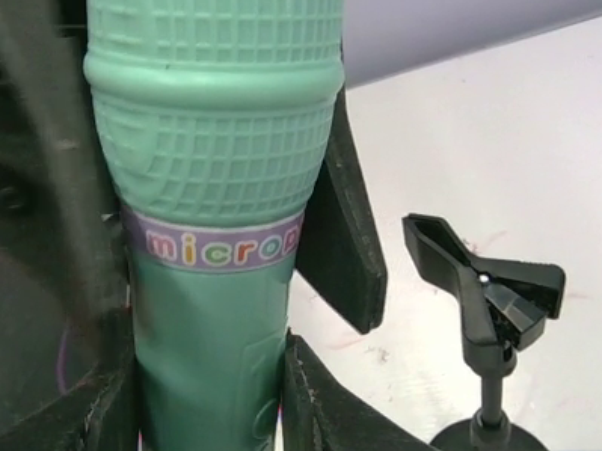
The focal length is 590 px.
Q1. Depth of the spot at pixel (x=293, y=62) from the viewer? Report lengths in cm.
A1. approx. 9.5 centimetres

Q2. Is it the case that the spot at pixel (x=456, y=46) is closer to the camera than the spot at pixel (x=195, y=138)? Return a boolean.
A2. false

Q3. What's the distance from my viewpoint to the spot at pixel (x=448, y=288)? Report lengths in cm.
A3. approx. 28.9 centimetres

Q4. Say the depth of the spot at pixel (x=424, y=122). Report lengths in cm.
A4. approx. 77.1 centimetres

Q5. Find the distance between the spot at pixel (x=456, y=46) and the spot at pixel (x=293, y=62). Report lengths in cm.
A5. approx. 84.5 centimetres

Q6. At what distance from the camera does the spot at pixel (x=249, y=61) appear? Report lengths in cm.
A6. approx. 9.2 centimetres

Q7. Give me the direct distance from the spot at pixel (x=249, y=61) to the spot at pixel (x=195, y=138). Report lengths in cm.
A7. approx. 1.5 centimetres

